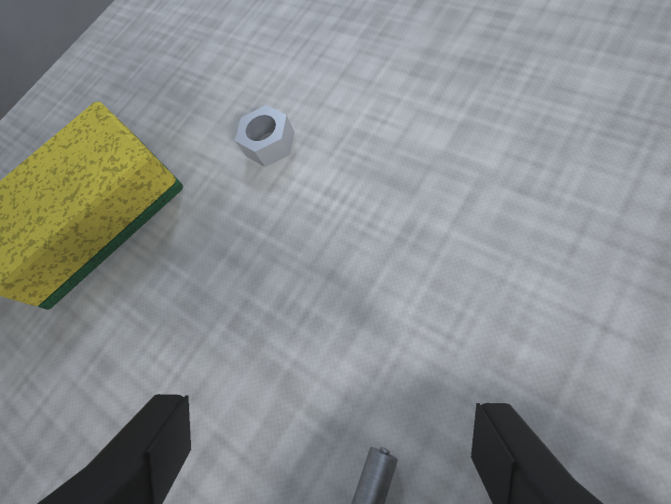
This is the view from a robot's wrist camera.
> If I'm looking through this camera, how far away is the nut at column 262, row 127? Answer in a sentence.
The depth of the nut at column 262, row 127 is 21.5 cm.
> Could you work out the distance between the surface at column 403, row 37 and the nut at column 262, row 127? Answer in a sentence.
The real-world distance between the surface at column 403, row 37 and the nut at column 262, row 127 is approximately 9.5 cm.
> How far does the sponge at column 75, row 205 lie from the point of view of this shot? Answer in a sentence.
The sponge at column 75, row 205 appears at a camera distance of 18.8 cm.
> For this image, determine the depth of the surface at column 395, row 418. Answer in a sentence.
The camera is separated from the surface at column 395, row 418 by 15.1 cm.
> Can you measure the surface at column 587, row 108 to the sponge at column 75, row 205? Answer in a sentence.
The surface at column 587, row 108 and the sponge at column 75, row 205 are 24.2 cm apart.
